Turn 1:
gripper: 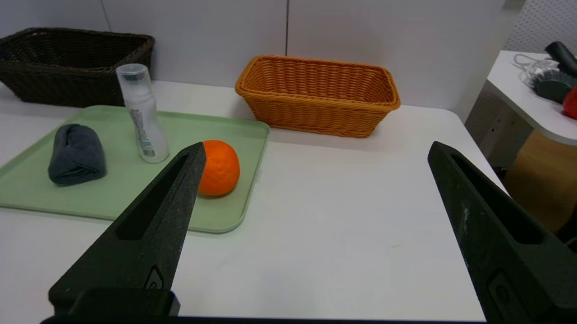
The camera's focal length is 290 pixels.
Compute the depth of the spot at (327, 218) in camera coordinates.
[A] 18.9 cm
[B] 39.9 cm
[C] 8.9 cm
B
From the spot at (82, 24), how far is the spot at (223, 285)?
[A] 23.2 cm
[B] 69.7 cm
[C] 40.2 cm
B
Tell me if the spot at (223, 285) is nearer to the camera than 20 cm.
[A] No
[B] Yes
A
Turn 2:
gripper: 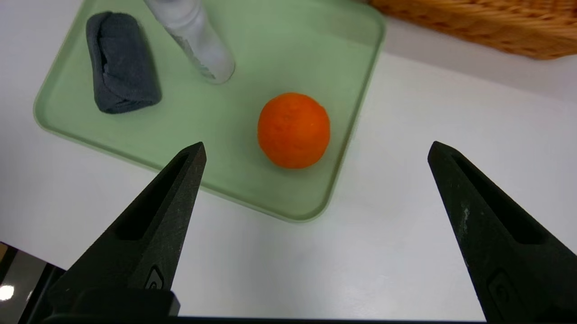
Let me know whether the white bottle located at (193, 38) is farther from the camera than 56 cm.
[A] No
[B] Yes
A
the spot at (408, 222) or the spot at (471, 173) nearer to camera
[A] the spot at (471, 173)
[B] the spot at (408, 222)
A
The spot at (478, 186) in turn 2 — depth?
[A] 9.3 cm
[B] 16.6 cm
A
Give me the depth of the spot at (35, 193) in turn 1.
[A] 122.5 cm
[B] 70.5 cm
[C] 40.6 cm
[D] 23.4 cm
C
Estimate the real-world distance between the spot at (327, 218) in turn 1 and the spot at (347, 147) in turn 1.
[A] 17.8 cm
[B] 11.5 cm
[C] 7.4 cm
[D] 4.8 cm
A
